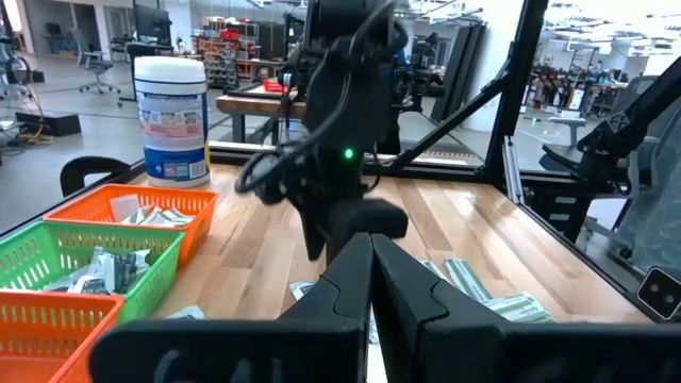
(1) Estimate depth: the orange basket @ (53,322). Give it in cm. Tell me briefly.
Solution: About 26.1 cm from the camera.
(2) which way to nudge the arm for the orange basket @ (53,322), left or right
Tell me briefly.
Solution: My answer: left.
(3) In this camera frame, is the orange basket @ (53,322) above or below where the gripper is pointing, i.e. should it move up or down? Answer in a sentence.
Solution: Head down to aim at the orange basket @ (53,322).
(4) The green basket @ (46,250): left or right of the hand? Tell me briefly.
Solution: Left, as far as I can tell.
(5) What's the distance to the green basket @ (46,250) from the camera position in cm? Answer in a sentence.
Solution: The depth is 36.0 cm.
